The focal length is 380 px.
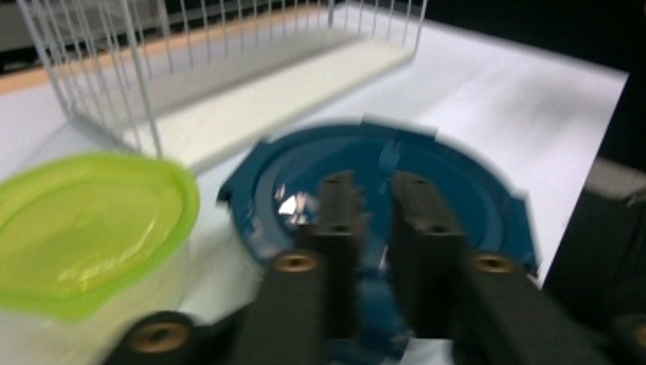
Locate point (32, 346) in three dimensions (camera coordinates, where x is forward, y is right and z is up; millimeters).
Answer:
(187, -142, -80)

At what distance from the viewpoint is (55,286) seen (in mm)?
149

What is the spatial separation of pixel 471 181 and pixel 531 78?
39.4 cm

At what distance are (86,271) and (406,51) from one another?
0.474 meters

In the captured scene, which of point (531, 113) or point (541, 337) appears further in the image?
point (531, 113)

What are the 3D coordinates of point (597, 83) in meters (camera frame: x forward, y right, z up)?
(0.508, 0.377, 0.136)

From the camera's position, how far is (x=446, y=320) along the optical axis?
0.078 m

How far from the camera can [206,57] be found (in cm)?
47.0

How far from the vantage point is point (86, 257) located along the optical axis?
0.166 metres

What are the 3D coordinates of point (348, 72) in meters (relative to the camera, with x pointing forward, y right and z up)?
(0.450, 0.030, 0.129)

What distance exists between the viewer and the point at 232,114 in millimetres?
355

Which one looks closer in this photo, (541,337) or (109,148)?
(541,337)

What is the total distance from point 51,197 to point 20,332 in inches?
2.74

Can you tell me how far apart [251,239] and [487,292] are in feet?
0.399

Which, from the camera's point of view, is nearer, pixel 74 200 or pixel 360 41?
pixel 74 200

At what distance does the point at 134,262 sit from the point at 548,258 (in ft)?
0.819

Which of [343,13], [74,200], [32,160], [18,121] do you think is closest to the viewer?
[74,200]

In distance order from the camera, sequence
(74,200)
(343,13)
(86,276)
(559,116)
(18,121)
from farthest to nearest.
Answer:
1. (343,13)
2. (559,116)
3. (18,121)
4. (74,200)
5. (86,276)

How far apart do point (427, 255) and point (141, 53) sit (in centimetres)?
49.8

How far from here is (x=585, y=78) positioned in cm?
52.1

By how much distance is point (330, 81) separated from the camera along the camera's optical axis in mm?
429

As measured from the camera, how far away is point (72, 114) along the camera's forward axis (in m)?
0.348

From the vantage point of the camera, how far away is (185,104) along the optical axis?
36.5cm
